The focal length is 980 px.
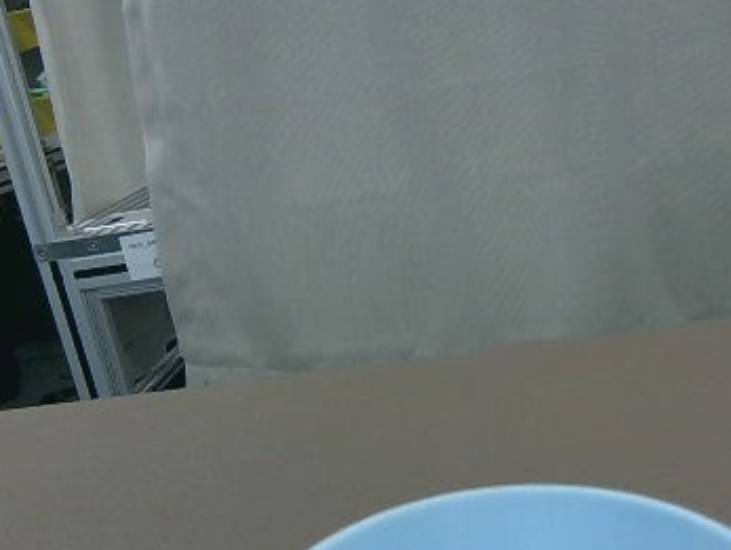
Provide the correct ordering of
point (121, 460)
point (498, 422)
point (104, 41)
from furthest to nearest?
point (104, 41), point (121, 460), point (498, 422)

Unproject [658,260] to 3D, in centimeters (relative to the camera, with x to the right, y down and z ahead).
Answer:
(30.0, -1.6, 98.3)

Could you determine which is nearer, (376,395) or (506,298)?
(376,395)

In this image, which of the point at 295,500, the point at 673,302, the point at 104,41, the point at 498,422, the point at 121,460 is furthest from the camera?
the point at 104,41

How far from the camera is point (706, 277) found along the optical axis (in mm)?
981

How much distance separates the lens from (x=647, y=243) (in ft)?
3.21

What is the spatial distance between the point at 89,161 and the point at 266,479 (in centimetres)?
95.8

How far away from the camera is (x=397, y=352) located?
105.6cm

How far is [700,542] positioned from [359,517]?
0.560ft

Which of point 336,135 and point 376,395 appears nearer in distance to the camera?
point 376,395

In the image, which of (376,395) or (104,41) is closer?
(376,395)

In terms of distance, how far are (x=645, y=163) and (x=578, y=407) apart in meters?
0.66

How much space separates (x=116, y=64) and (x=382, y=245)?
1.427ft

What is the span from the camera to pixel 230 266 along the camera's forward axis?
1.06 metres

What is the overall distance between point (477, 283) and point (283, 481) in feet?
2.25

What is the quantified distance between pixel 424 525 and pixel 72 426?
1.021ft

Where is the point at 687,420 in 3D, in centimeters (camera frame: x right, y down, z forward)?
(11.2, 5.0, 33.0)

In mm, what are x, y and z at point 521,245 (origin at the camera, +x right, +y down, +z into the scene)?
(160, -30, 998)

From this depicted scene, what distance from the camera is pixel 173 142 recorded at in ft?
3.39

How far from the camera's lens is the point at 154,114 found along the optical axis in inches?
40.60

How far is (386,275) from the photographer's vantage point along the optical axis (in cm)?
103.4

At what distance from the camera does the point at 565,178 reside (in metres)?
0.98

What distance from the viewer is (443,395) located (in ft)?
1.30
